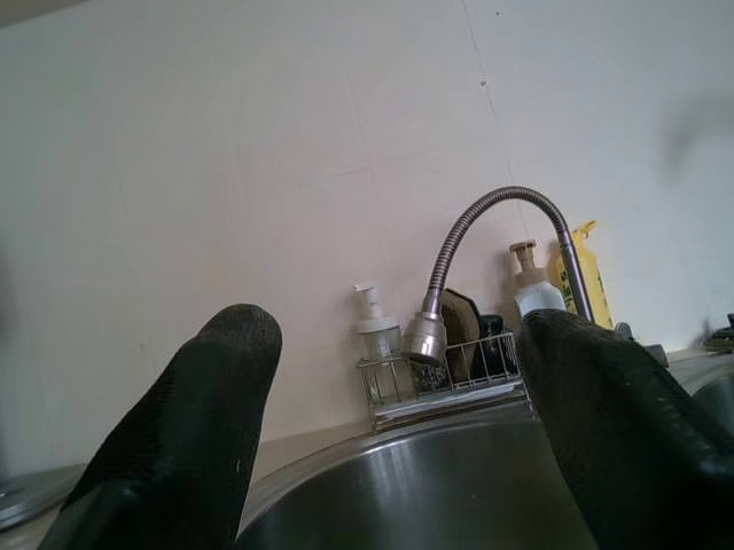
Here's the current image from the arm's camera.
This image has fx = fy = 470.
From where this photo was taken, how far away is the spot at (1, 213)? Reply in plain English.
About 80.3 cm.

What depth would a depth sensor at the camera report for the spot at (77, 62)? Reply in plain English.
The depth is 80.6 cm.

What's the depth of the spot at (217, 380) in this frame? Reply in plain English.
Estimated at 7.0 cm.

Tell me how far into the scene the spot at (376, 186) sits, measured from the camera. Reply in plain English.
The spot at (376, 186) sits about 66.3 cm away.

